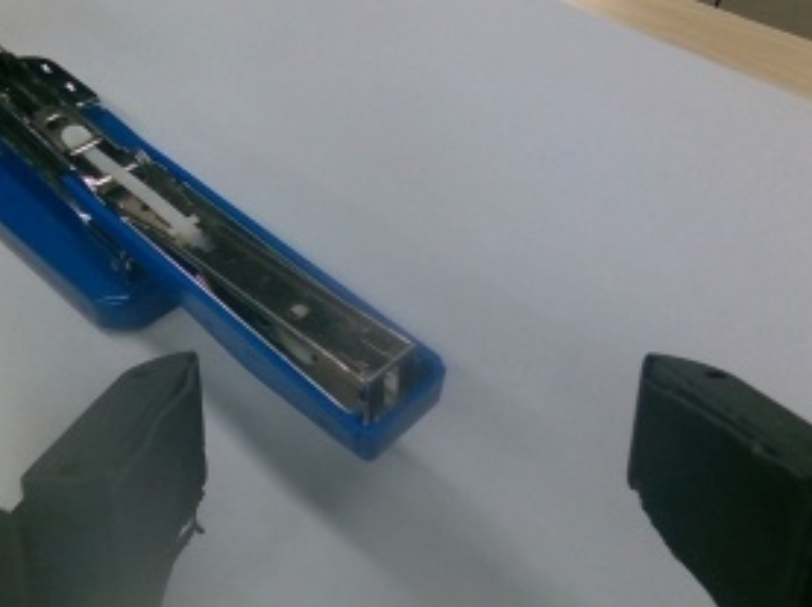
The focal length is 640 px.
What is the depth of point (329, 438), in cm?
15.6
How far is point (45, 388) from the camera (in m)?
0.16
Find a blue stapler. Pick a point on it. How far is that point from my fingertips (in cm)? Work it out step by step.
Where the fingertips would meet: at (410, 388), depth: about 11.2 cm
Blue stapler: at (142, 244), depth: about 15.3 cm
Forward = object depth - fingertip depth = 15.3 - 11.2 = 4.1 cm
Right of the fingertips: about -6.1 cm
Down from the fingertips: about -3.2 cm
Distance = sqrt(forward^2 + right^2 + down^2) = sqrt(4.1^2 + (-6.1)^2 + (-3.2)^2) = 8.0 cm
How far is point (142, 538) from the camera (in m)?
0.07
